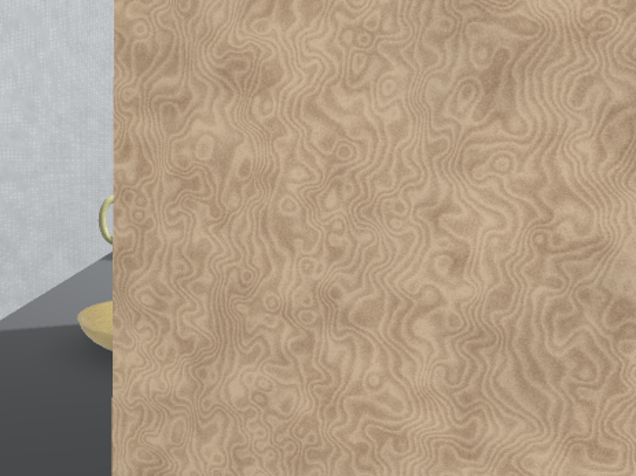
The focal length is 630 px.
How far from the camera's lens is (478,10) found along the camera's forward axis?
208 mm

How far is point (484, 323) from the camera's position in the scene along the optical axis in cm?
22.3

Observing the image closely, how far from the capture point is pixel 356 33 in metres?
0.215

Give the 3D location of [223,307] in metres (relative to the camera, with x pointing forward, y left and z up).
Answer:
(0.239, 0.036, -0.027)

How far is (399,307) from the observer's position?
22.7cm

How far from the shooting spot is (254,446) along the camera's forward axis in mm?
245

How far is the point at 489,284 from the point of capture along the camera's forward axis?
0.221 meters

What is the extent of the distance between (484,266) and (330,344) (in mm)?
60

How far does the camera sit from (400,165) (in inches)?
8.65

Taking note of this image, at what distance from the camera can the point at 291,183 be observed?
227 millimetres

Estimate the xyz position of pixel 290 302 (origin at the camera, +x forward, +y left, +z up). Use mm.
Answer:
(234, 11, -24)

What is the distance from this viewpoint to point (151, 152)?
0.235 metres

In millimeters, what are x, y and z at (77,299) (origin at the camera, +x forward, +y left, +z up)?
(651, 257, -67)
